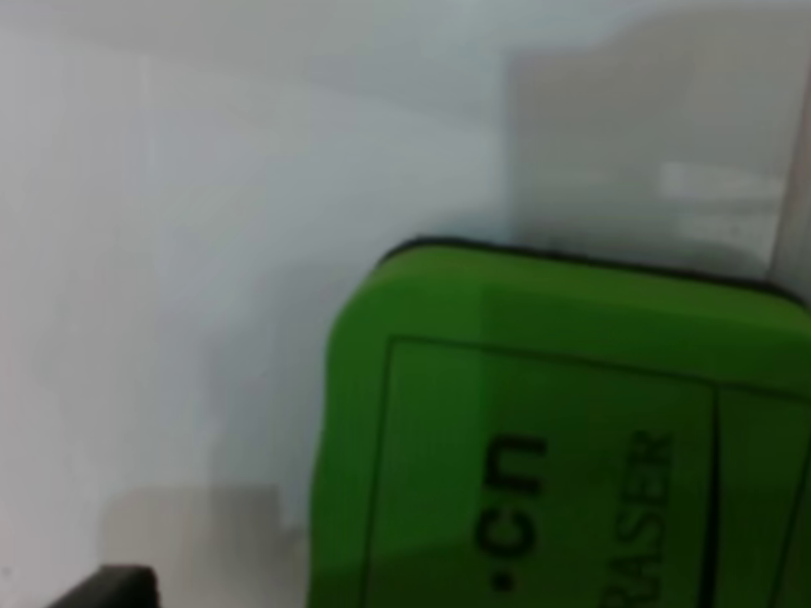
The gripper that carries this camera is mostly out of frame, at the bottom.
> What's the straight-line gap from fingertip to the eraser, in mm?
I'd put it at 14 millimetres.
